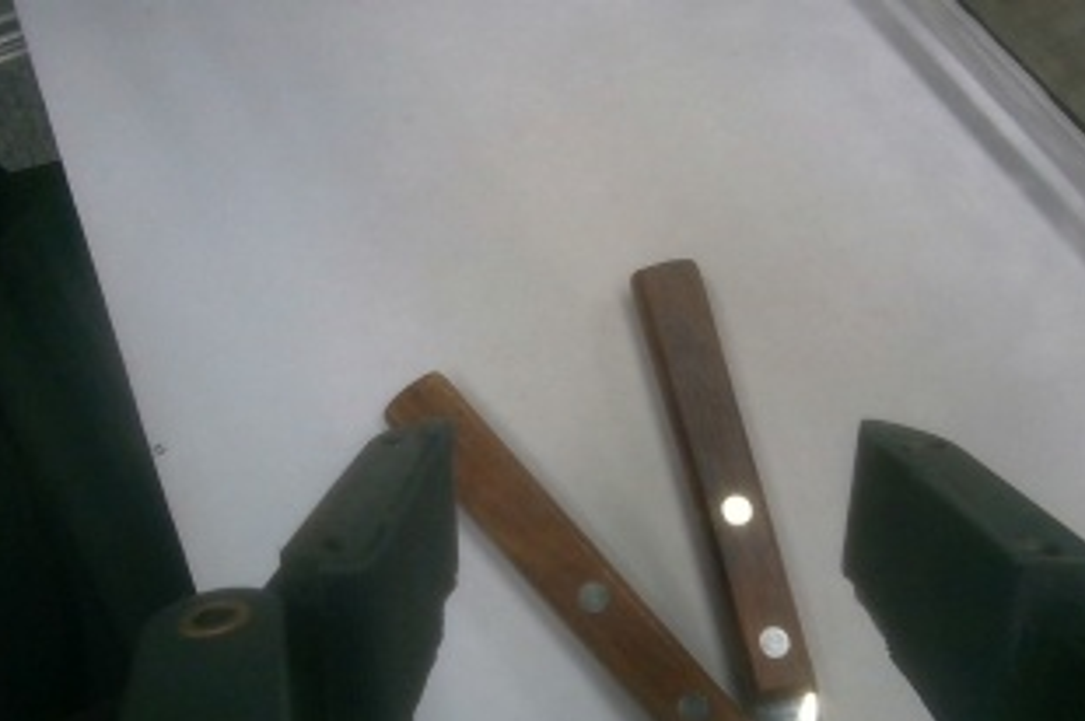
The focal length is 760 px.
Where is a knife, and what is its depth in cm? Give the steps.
Location: (614, 621)
Edge pixels: (590, 648), (642, 601)
Span in pixels = √((642 − 590)² + (648 − 601)²) = 70 px
Physical span ≈ 1.3 cm
Depth = focal length × physical span / span in pixels = 760 × 1.3 / 70 = 14.1 cm
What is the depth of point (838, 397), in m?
0.175
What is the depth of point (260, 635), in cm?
6.4
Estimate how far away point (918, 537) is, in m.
0.084
